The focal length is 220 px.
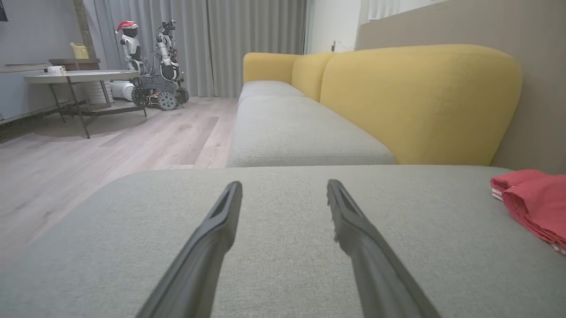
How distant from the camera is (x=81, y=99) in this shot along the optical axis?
7.945 ft

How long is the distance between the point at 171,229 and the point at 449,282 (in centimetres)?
35.1

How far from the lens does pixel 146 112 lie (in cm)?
238.1

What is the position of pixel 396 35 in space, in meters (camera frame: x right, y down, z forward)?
(0.668, -0.784, 1.241)

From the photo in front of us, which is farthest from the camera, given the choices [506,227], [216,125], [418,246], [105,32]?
[105,32]

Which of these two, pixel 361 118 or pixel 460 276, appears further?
pixel 361 118

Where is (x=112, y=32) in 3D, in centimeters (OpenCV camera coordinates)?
(-243.0, -194.8, 294.9)

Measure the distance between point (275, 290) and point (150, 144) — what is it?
165.5 centimetres

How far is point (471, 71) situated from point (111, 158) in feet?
5.800

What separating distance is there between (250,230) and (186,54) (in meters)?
3.700

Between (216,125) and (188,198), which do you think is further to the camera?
(216,125)

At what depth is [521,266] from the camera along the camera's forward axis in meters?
0.256

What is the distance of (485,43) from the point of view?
745mm

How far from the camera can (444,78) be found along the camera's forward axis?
1.971ft

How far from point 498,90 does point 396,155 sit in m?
0.332

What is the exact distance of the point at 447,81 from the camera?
59.6 cm

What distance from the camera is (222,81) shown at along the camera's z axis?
136.05 inches

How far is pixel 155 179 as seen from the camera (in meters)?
0.433

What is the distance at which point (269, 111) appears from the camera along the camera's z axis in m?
1.018

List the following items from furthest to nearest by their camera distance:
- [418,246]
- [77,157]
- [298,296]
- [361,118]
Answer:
[77,157]
[361,118]
[418,246]
[298,296]

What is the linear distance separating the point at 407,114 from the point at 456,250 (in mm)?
566

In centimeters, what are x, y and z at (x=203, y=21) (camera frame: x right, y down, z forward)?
(-114.3, -213.3, 306.1)

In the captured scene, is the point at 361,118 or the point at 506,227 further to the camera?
the point at 361,118
